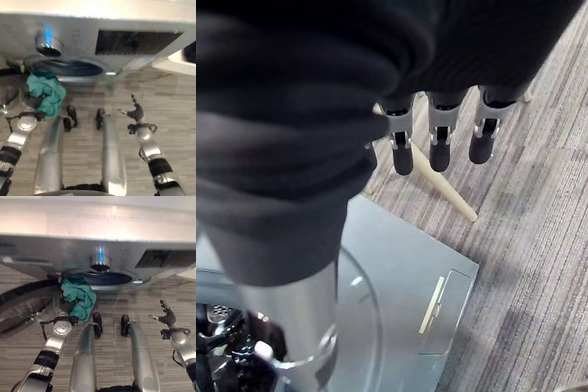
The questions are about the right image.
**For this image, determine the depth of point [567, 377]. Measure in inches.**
13.7 in.

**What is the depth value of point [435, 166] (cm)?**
17.9 cm.

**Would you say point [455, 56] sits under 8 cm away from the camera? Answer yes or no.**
Yes.

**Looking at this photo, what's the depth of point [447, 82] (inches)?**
2.9 in.

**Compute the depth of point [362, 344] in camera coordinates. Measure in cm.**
29.4 cm.

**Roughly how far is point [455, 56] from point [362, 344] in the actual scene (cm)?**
31.3 cm.

